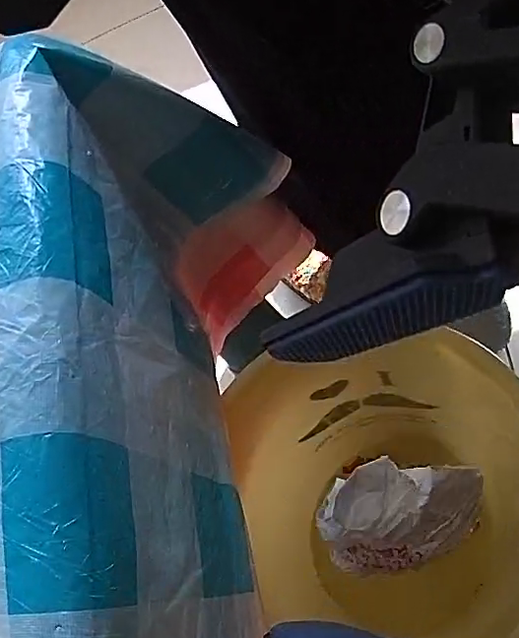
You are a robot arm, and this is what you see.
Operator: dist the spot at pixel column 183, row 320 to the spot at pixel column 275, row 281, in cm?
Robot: roughly 16.4 centimetres
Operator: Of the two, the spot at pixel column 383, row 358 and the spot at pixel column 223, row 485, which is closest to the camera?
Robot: the spot at pixel column 223, row 485
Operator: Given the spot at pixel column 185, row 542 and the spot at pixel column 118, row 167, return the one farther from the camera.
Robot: the spot at pixel column 118, row 167
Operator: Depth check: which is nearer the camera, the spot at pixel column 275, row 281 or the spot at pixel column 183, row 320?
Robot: the spot at pixel column 183, row 320
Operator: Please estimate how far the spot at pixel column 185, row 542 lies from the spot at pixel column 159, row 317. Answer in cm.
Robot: roughly 9.9 centimetres
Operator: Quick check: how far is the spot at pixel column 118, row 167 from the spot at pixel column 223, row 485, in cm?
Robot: roughly 16.8 centimetres
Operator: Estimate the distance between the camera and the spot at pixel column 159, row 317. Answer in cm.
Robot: roughly 26.8 centimetres
